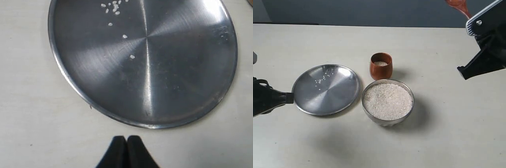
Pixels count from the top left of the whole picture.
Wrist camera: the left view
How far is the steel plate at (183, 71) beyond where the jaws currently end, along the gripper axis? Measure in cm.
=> 14.8
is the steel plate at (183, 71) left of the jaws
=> No
